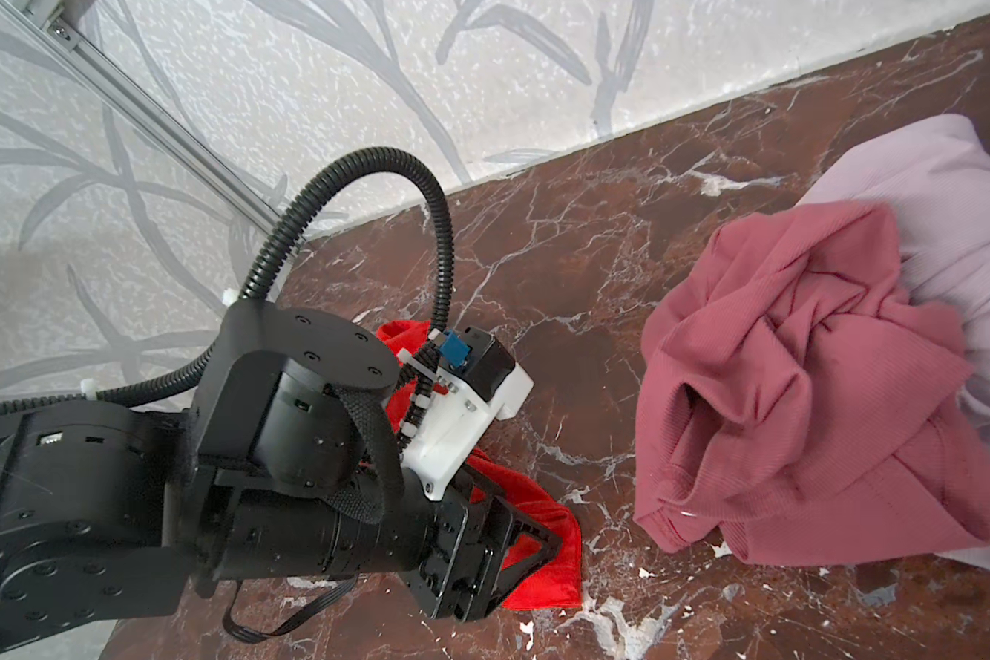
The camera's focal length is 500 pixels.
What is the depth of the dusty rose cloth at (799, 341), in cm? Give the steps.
Real span ≈ 17.9 cm
Edge pixels: (788, 211), (820, 563)
Apparent span = √((820 - 788)² + (563 - 211)²) = 353 px
Depth = focal length × real span / apparent span = 500 × 17.9 / 353 = 25.4 cm
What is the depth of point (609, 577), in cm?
33.2
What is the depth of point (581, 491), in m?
0.372
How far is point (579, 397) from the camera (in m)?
0.410
